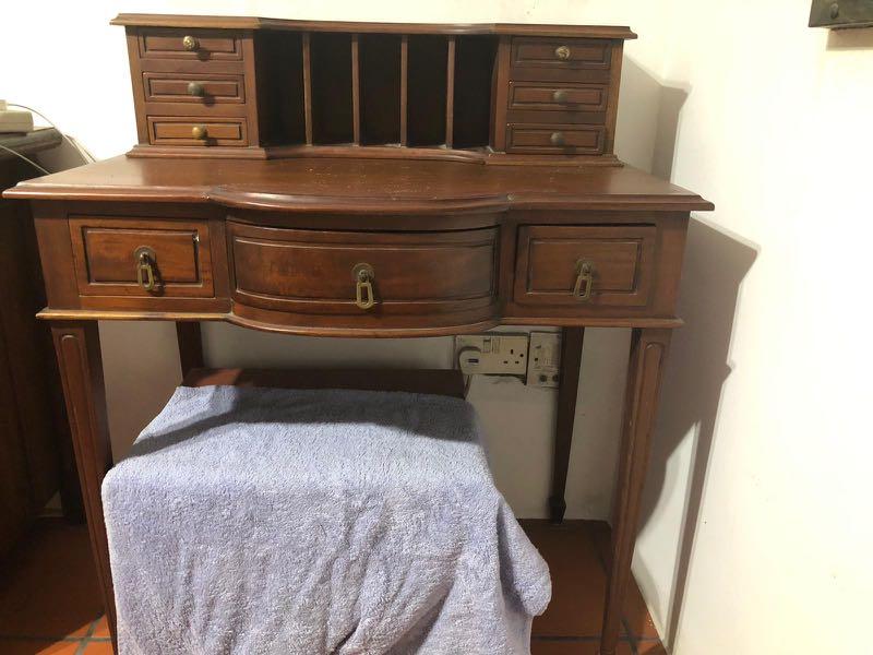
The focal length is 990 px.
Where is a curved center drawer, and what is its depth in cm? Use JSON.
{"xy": [371, 253], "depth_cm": 129.9}
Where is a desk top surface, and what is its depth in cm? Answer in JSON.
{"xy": [359, 183], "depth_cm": 137.8}
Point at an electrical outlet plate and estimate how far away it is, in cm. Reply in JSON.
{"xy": [491, 354], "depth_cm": 191.4}
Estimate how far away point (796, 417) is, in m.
1.30
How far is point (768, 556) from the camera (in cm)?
136.2
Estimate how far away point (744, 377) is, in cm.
144.1
